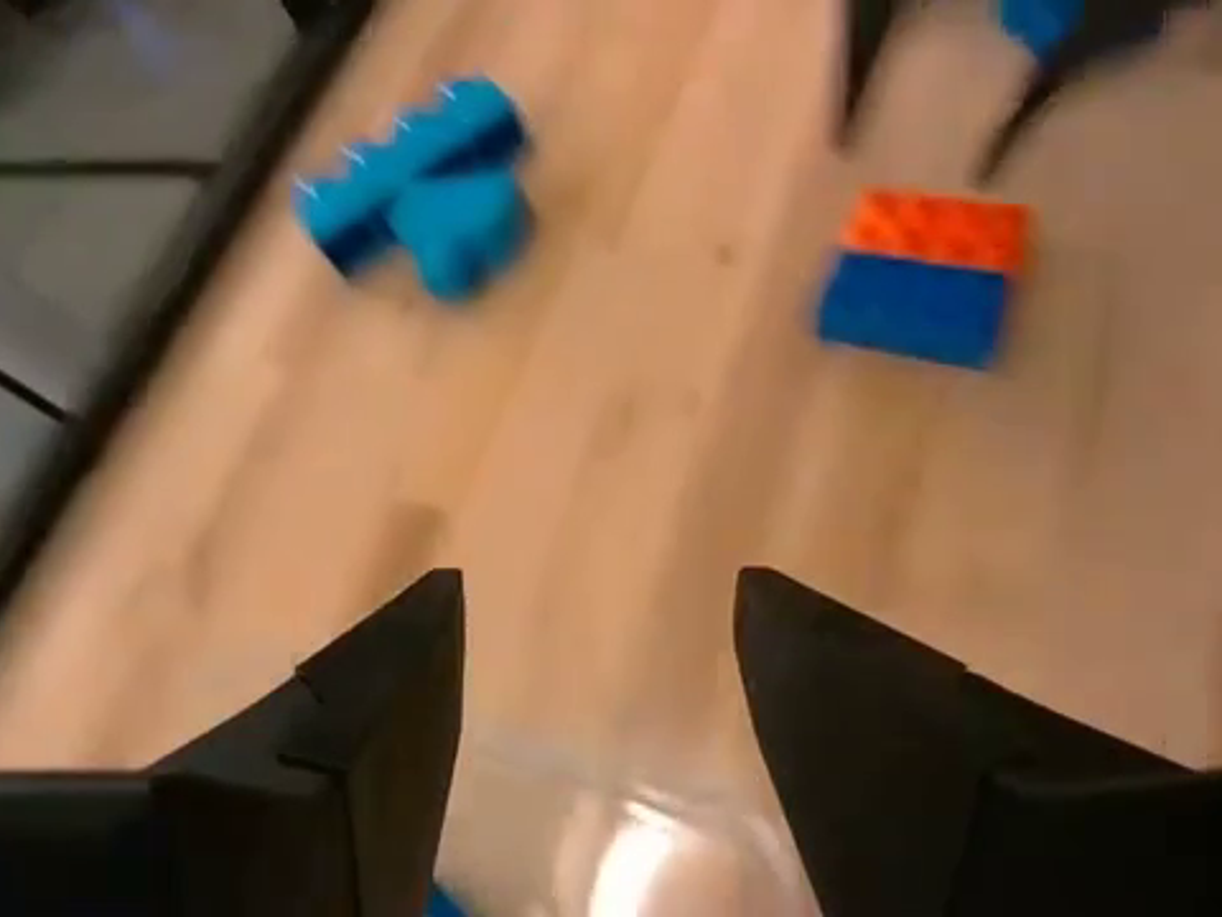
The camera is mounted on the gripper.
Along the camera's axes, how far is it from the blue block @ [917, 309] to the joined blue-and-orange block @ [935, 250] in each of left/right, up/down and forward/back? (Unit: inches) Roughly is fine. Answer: right: 0 inches, up: 1 inch, forward: 0 inches
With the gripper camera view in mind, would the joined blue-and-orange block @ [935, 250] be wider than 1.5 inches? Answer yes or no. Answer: yes
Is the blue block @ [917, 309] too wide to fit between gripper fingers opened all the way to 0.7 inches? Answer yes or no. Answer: yes
